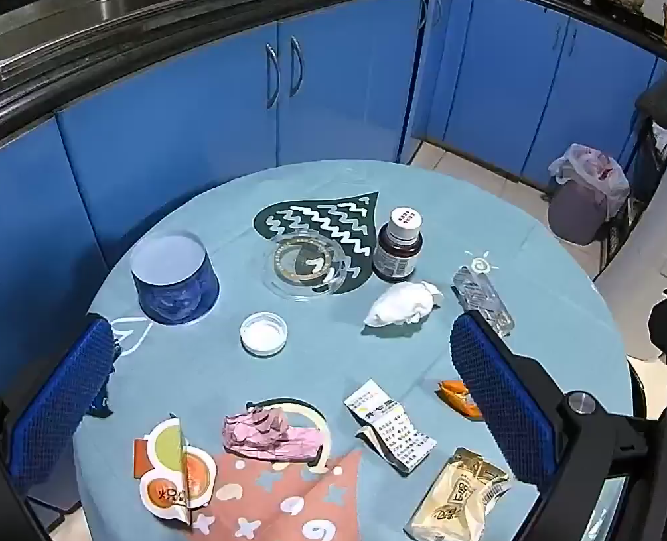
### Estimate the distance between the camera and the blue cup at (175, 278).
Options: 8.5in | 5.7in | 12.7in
12.7in

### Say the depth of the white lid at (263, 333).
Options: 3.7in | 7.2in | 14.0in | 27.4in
14.0in

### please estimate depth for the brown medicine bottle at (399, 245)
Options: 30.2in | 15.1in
15.1in

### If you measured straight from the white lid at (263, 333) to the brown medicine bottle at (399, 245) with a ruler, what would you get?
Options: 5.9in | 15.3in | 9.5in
5.9in

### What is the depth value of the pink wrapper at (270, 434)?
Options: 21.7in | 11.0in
11.0in

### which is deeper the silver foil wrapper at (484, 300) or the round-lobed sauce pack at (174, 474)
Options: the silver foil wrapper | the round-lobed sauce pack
the silver foil wrapper

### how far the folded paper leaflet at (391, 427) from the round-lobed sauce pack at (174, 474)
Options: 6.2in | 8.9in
6.2in

